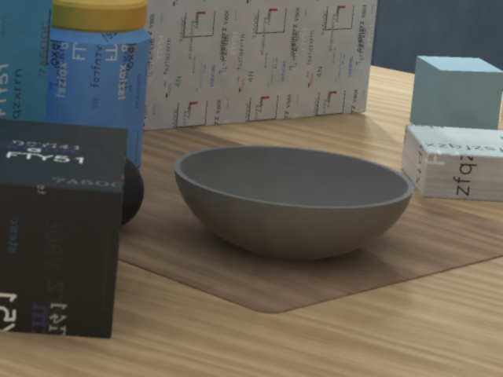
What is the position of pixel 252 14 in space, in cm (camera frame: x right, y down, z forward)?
(0.1, -10.9, 127.1)

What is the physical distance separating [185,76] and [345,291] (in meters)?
0.324

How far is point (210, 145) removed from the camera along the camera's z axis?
4.008ft

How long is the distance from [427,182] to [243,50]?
0.603ft

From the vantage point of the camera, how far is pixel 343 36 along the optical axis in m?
1.322

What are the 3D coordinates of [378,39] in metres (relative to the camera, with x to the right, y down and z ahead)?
(0.169, -0.198, 2.710)

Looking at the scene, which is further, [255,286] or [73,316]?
[255,286]

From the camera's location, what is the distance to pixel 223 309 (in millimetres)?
921

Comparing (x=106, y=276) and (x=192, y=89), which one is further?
(x=192, y=89)

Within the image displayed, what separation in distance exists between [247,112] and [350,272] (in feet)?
1.029

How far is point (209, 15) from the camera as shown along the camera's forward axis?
4.100ft

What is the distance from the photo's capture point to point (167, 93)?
1.245 meters

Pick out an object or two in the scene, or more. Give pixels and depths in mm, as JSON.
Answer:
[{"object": "cube", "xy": [456, 93], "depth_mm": 1298}]

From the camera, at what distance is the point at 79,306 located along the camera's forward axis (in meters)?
0.862

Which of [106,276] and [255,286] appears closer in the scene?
[106,276]

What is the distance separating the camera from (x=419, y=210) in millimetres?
1119

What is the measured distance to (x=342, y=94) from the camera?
1334mm

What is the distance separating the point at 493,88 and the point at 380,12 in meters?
1.405
